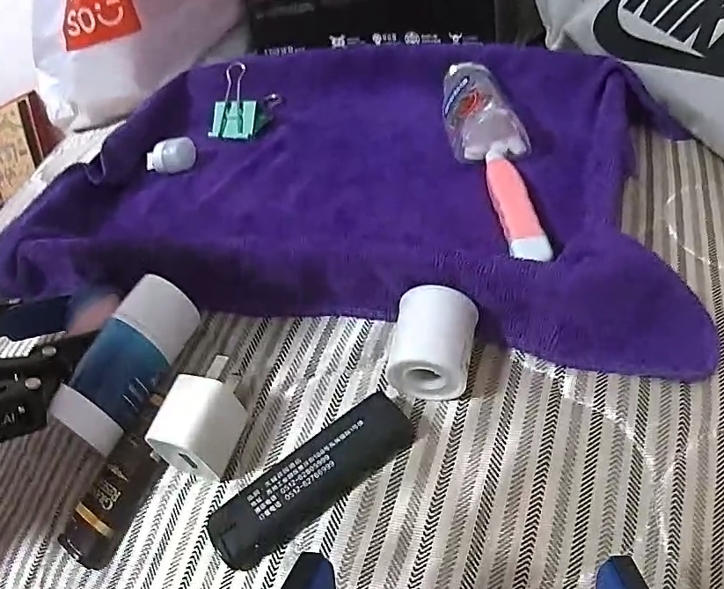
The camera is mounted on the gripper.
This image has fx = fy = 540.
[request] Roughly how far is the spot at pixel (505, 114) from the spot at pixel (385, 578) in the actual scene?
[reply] ~0.214 m
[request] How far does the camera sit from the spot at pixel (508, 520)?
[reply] ~0.151 m
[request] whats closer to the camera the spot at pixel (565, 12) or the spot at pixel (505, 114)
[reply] the spot at pixel (505, 114)
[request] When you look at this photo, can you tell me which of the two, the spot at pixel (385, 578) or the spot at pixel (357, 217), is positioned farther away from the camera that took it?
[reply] the spot at pixel (357, 217)
